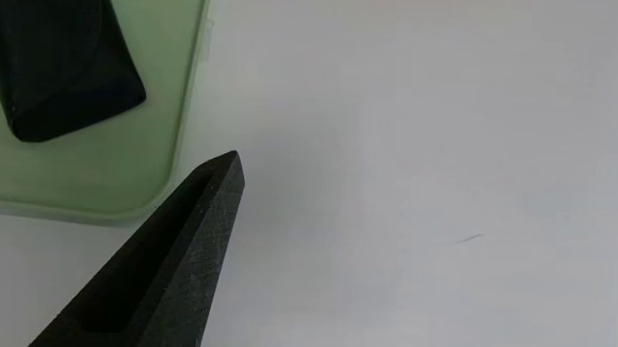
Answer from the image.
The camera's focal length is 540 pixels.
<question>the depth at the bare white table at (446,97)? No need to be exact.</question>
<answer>15 in.</answer>
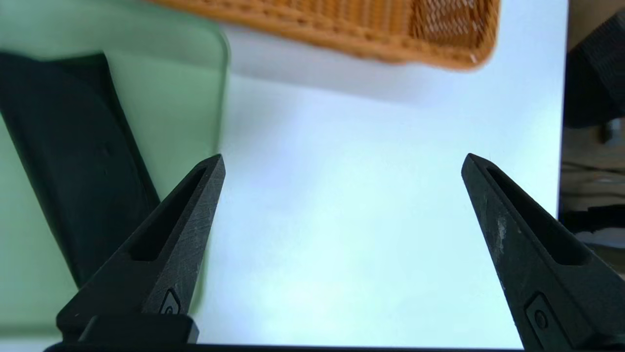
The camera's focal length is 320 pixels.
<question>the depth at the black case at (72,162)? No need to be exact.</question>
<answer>9 in.</answer>
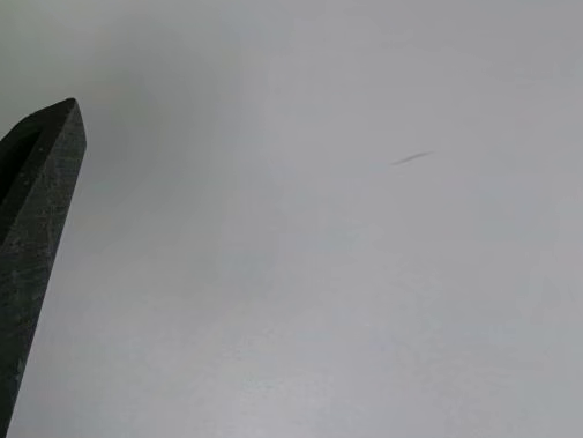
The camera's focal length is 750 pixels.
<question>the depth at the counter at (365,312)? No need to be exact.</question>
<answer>13 in.</answer>
